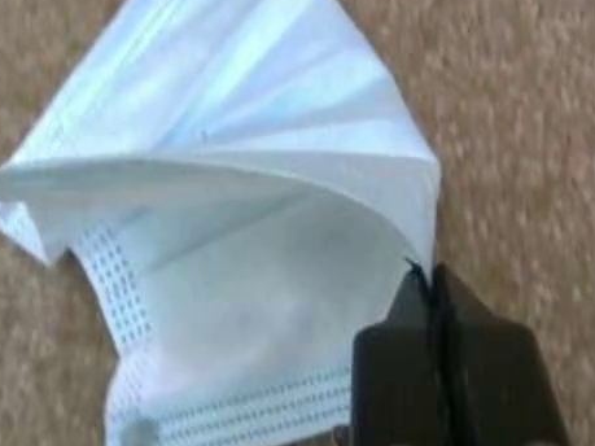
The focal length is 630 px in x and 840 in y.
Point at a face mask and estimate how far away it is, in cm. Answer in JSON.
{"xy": [230, 165], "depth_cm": 15.6}
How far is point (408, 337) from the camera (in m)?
0.125
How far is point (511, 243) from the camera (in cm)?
16.1
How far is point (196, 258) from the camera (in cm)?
16.3
